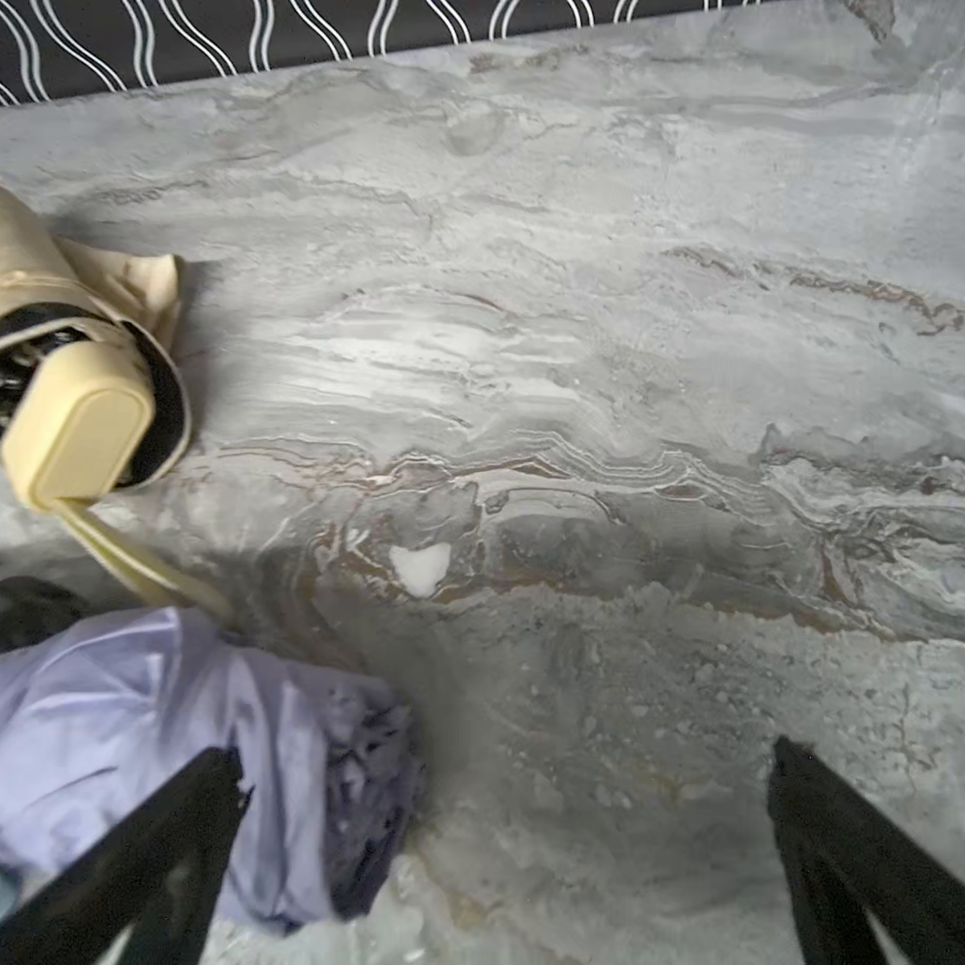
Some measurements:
### What's the fingertip-to-target distance if the target is the lilac umbrella @ (92,718)? Give it in mm.
105 mm.

